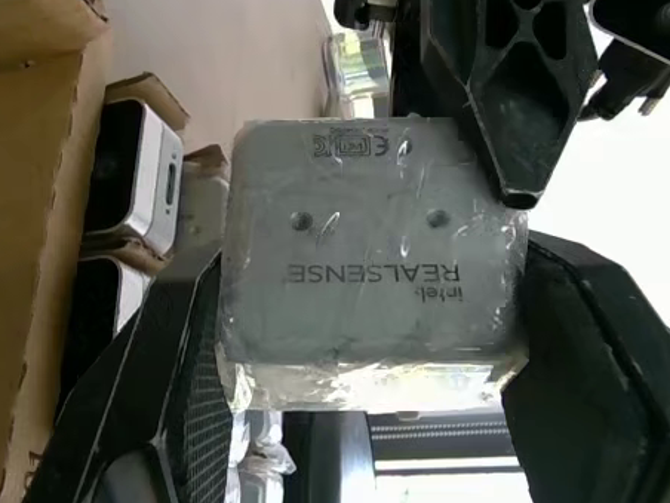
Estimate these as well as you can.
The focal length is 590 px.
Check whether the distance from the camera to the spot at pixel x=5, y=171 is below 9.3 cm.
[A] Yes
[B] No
[B] No
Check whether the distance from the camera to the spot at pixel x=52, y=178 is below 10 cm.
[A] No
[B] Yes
[A] No
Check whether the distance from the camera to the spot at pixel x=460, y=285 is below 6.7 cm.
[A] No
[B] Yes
[A] No
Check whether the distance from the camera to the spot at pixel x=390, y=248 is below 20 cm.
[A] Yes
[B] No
[A] Yes
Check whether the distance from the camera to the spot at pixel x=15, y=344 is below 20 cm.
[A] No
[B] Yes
[B] Yes
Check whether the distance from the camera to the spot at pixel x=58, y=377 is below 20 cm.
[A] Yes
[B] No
[A] Yes
